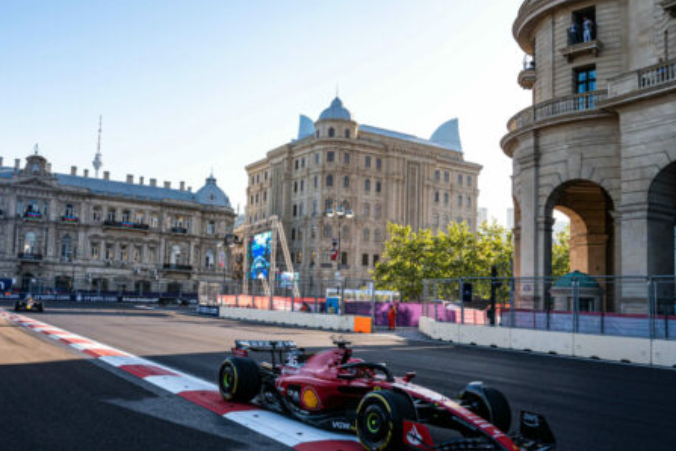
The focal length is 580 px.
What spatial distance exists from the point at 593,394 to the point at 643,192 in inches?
610

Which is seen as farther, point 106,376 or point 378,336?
point 378,336

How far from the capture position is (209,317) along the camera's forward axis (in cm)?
4226

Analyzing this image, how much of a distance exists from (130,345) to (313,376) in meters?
10.7

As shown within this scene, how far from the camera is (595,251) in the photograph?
33.0 meters

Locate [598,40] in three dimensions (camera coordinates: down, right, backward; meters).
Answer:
(-8.97, 12.59, -29.06)

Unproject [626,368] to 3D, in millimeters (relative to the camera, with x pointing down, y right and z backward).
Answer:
(4128, 8313, -17138)

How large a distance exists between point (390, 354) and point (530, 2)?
22767 millimetres

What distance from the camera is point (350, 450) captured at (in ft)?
22.1

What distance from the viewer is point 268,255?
46.2 m

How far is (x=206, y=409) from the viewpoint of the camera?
27.9ft

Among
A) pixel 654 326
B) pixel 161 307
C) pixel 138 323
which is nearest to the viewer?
pixel 654 326

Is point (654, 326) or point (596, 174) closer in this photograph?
point (654, 326)

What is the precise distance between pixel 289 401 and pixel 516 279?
1630 centimetres

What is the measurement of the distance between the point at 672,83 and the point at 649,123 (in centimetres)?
185

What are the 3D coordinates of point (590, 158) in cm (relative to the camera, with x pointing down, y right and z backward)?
(-309, 1161, -2749)

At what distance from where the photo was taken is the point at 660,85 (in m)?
23.6

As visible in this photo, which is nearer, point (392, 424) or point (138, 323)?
point (392, 424)

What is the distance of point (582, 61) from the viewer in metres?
29.6

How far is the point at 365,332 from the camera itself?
30.8 meters

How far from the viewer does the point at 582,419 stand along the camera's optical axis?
29.8 ft

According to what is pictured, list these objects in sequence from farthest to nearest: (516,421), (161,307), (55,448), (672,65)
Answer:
(161,307) > (672,65) > (516,421) > (55,448)

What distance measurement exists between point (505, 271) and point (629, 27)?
32079 millimetres
